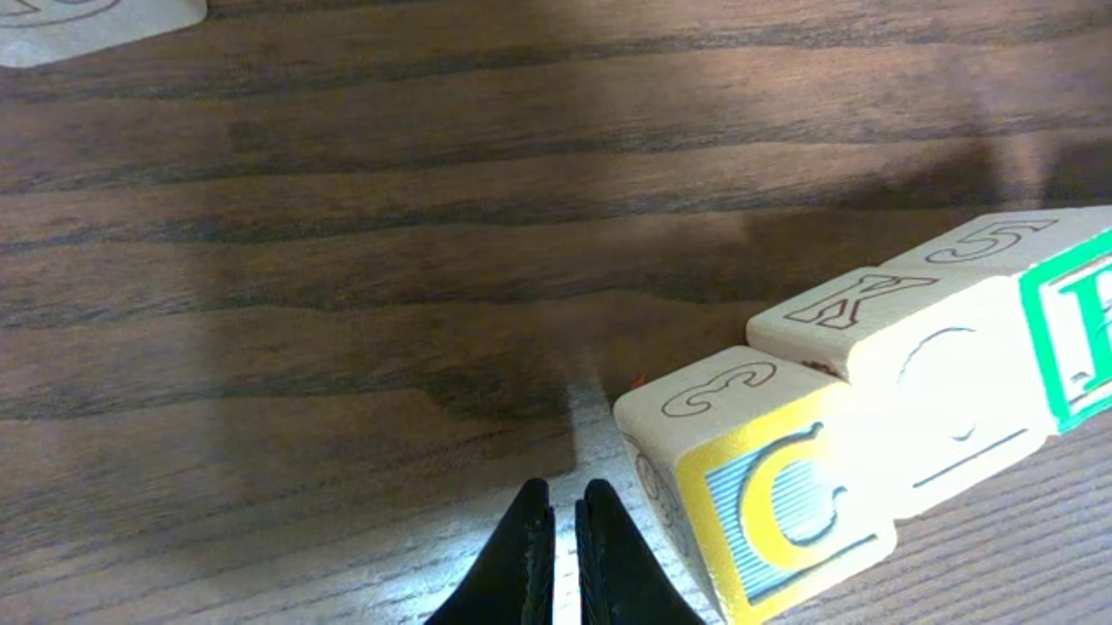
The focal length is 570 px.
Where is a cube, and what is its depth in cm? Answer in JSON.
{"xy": [732, 426], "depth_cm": 7.8}
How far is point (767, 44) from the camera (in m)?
0.104
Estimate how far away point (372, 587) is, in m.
0.101
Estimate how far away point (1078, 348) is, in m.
0.086
